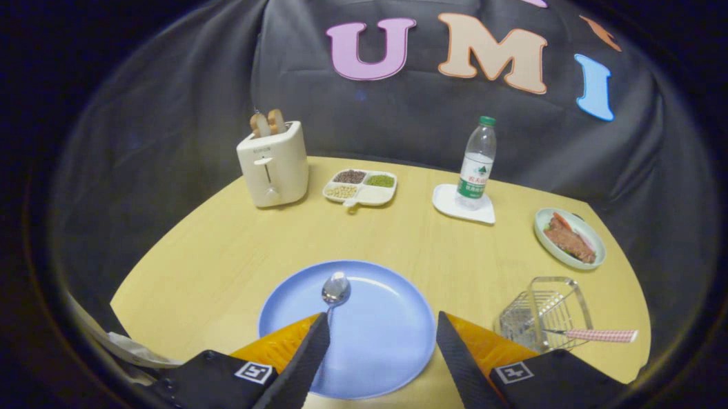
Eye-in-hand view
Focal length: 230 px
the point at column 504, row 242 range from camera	14.2 inches
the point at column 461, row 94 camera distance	21.7 inches
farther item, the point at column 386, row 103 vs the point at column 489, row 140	the point at column 386, row 103
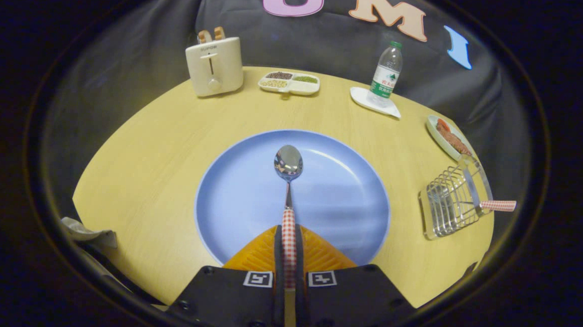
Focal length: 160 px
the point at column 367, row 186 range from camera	7.5 inches
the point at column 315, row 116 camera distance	12.1 inches
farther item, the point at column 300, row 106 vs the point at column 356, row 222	the point at column 300, row 106
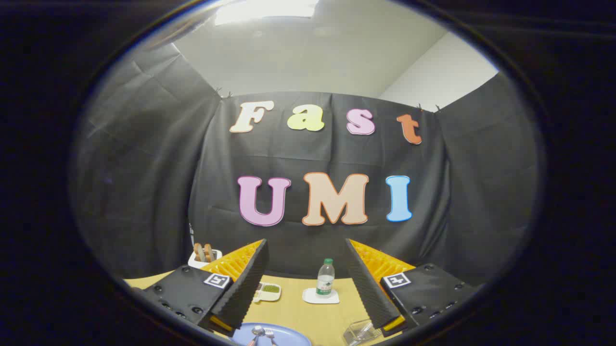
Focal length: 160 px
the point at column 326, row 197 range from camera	31.4 inches
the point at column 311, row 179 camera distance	32.3 inches
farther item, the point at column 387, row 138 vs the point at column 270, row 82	the point at column 270, row 82
